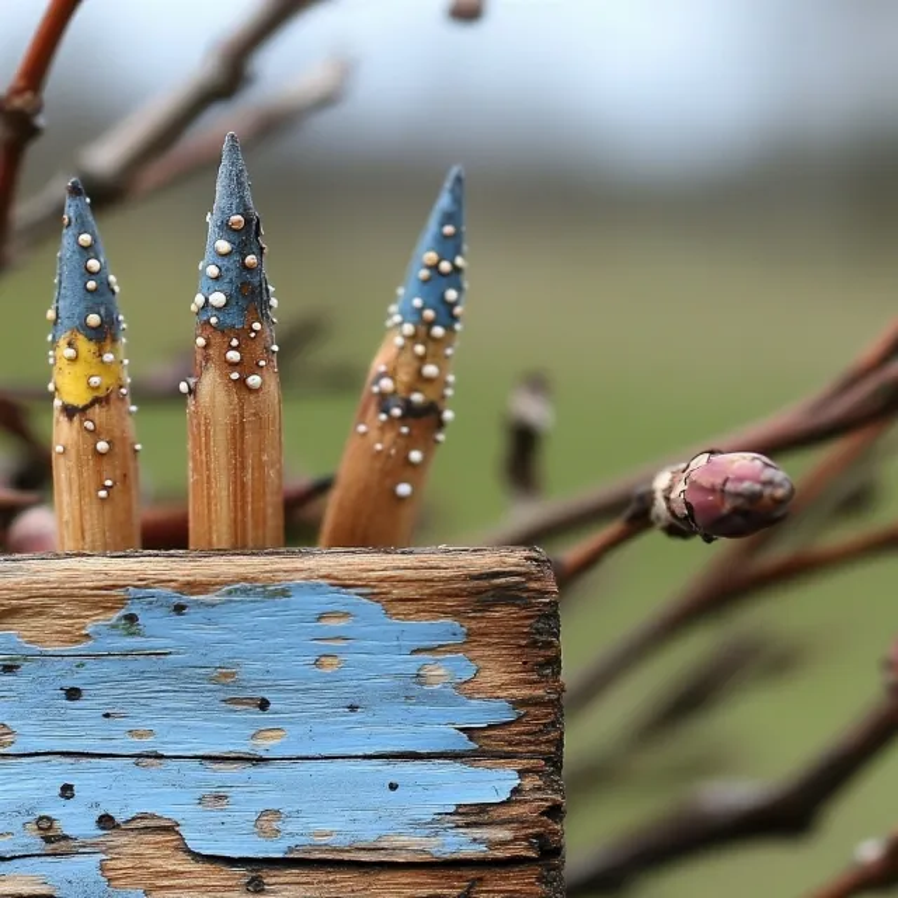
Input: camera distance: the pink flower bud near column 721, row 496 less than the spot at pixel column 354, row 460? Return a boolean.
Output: True
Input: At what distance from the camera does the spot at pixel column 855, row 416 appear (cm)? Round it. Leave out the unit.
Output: 18
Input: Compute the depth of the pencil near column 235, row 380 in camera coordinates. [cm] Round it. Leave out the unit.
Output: 15
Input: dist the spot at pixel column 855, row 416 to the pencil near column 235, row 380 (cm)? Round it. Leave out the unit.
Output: 6
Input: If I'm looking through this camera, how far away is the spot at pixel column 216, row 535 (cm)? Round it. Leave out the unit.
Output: 15
